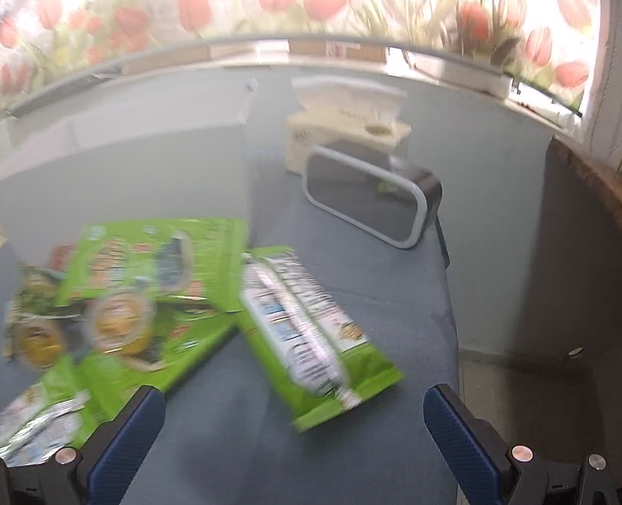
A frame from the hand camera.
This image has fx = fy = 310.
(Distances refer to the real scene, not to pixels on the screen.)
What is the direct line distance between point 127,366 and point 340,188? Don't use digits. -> Twenty-four centimetres
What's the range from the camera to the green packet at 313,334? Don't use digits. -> Eighteen centimetres
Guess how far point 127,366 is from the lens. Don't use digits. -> Seventeen centimetres
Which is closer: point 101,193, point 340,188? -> Point 101,193
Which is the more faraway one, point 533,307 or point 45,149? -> Point 533,307
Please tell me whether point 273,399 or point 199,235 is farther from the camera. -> Point 199,235
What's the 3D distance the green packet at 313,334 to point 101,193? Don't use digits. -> Twenty-one centimetres
